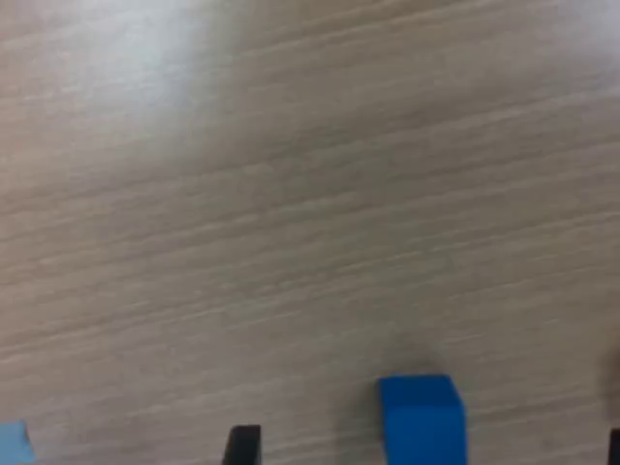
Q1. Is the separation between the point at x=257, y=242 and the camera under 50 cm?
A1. yes

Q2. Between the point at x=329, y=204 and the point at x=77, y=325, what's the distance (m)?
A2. 0.099

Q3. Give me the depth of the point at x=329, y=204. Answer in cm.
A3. 20.6

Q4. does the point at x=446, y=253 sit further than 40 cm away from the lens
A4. no

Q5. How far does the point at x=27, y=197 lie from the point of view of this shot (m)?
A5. 0.207

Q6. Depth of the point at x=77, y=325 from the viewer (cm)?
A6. 21.3

